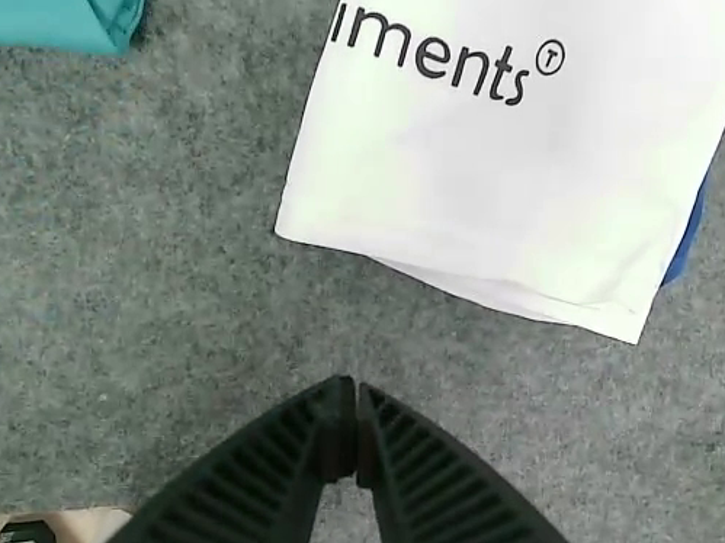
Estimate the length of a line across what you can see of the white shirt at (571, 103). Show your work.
Real size ≈ 14.0 cm
Endpoints: (328, 27), (716, 148)
Size in the image = √((716 - 328)² + (148 - 27)²) = 406 px
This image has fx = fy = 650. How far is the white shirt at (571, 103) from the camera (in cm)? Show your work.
Distance from the camera = focal length × real size / size in the image = 650 × 14.0 / 406 = 22.4 cm
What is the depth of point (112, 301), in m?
0.24
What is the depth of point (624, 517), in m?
0.30
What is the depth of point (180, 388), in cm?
24.9
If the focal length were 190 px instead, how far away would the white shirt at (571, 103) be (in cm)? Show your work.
Distance from the camera = focal length × real size / size in the image = 190 × 14.0 / 406 = 6.6 cm
